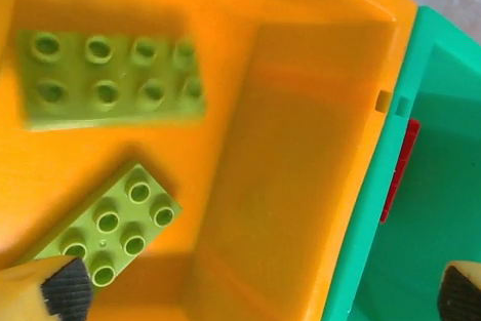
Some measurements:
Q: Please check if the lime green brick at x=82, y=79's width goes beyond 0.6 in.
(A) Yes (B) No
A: A
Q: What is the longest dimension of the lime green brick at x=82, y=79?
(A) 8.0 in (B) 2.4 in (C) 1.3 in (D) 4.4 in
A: B
